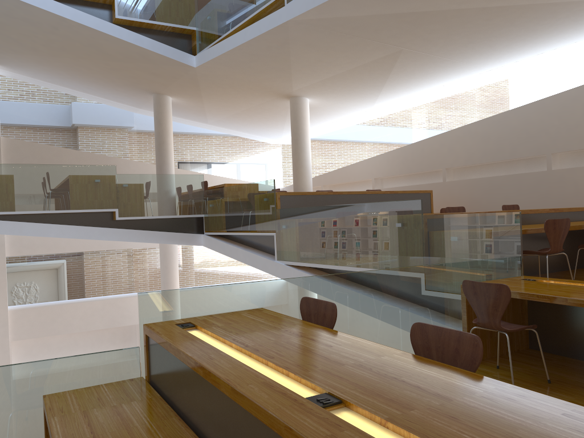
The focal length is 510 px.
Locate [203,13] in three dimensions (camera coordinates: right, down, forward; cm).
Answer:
(-163, -380, 938)

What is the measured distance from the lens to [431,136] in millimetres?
10303

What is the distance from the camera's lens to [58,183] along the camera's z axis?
8451mm

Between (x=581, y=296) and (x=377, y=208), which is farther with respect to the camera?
(x=377, y=208)

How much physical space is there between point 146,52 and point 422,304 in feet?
25.1

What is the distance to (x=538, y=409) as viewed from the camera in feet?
4.71

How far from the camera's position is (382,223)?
18.7 ft

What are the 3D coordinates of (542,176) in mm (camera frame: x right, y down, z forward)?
(4002, -678, 8076)

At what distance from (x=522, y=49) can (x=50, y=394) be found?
7932mm

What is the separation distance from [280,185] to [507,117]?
8.33m

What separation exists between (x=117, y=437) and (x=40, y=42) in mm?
9851

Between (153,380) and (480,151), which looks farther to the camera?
(480,151)

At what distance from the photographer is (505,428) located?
132 centimetres

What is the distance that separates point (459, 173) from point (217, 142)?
297 inches

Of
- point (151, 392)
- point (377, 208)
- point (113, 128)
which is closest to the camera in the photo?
point (151, 392)

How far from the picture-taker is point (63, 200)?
8.48 meters

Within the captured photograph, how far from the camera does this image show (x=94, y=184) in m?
8.73

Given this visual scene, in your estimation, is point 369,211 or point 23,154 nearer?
point 369,211

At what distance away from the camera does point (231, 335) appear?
8.28 ft

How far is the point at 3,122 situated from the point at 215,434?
41.4 feet

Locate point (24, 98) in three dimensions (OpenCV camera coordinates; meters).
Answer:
(-6.57, -2.95, 12.41)

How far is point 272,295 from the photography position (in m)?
3.33

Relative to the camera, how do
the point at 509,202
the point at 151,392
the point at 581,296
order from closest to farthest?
the point at 151,392 → the point at 581,296 → the point at 509,202
